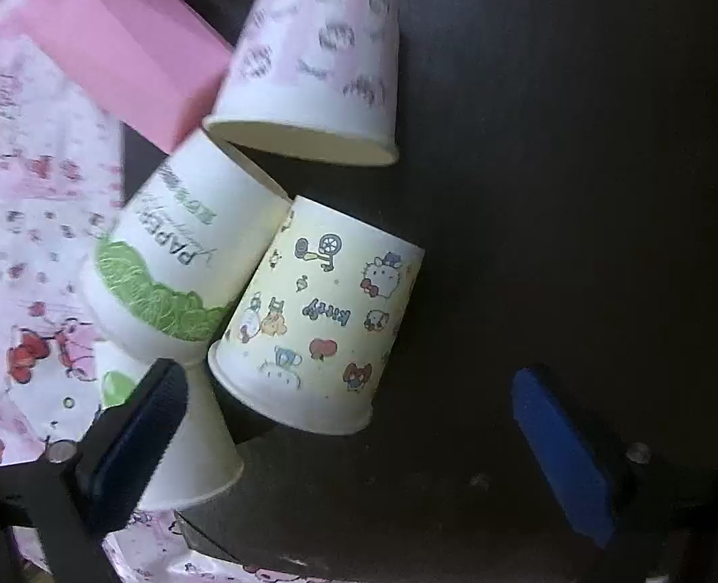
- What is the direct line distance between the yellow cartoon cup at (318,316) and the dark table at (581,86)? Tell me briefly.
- ~154 millimeters
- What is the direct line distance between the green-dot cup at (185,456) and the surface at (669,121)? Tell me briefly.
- ~289 millimeters
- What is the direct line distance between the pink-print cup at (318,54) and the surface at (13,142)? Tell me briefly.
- ~239 millimeters
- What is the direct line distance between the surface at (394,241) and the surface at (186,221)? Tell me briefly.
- ~74 millimeters
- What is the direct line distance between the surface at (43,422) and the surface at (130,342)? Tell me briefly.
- ~202 millimeters
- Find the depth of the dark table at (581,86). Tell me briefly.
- Approximately 154 millimeters.
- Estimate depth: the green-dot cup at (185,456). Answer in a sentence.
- It's roughly 177 millimeters from the lens.
